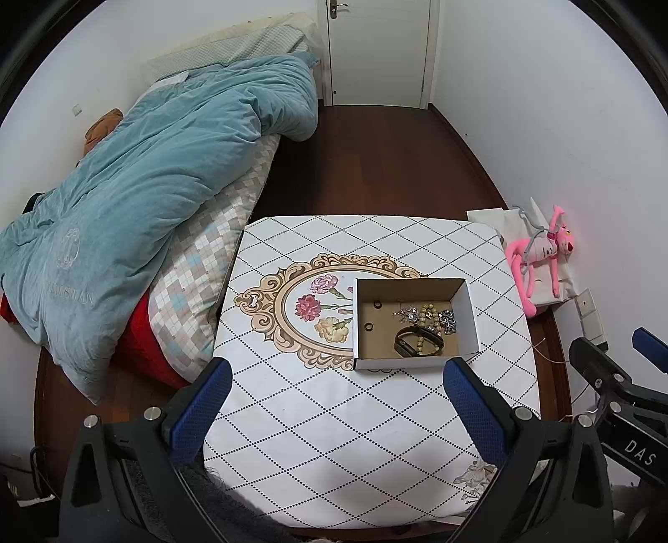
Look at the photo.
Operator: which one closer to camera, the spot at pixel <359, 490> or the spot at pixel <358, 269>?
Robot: The spot at pixel <359, 490>.
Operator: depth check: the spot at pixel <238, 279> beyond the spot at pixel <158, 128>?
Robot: No.
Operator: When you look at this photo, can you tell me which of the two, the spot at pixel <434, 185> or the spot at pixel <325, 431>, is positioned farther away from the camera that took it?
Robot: The spot at pixel <434, 185>.
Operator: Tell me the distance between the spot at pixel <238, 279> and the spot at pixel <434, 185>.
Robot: ~117.8 cm.
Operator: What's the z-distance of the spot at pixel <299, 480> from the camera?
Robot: ~28.5 cm.
